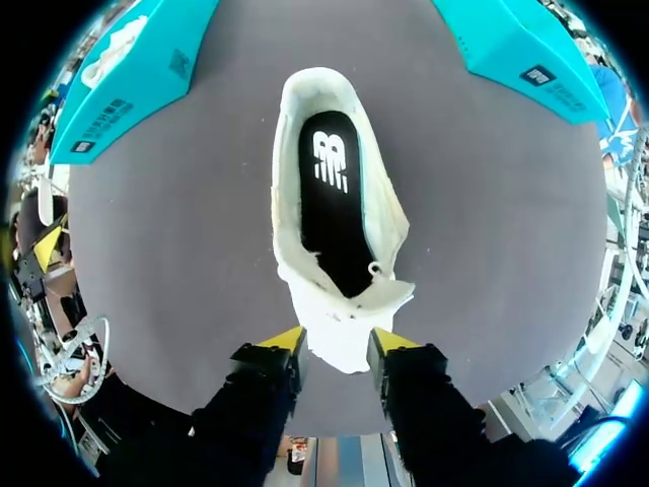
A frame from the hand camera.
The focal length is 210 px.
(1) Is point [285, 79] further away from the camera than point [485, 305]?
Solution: no
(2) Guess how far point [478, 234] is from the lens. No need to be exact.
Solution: 24 cm
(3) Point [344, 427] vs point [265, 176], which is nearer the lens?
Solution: point [265, 176]
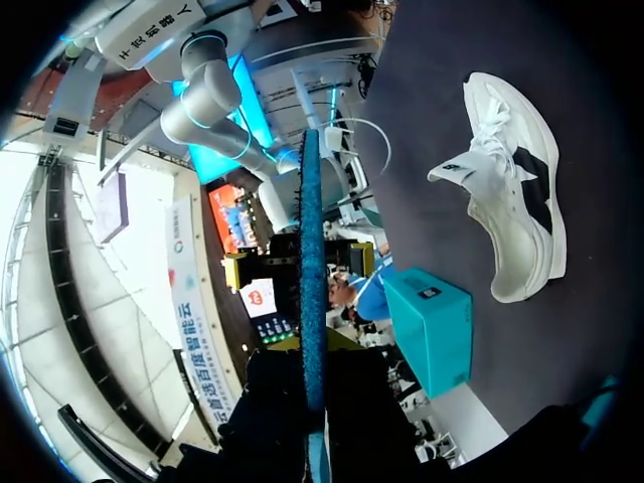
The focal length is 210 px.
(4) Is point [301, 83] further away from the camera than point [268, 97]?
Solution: no
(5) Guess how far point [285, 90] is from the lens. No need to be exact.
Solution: 292 cm
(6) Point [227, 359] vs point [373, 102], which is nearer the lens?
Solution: point [373, 102]
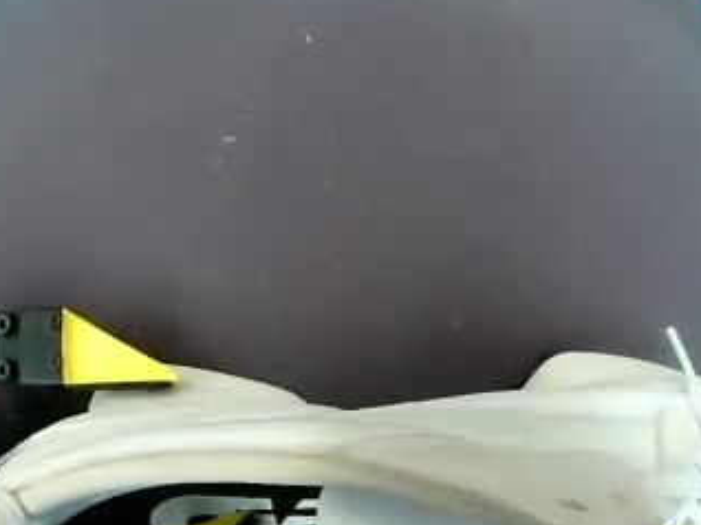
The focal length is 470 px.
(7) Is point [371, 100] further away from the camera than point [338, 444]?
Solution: yes
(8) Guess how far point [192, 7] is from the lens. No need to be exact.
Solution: 18 cm
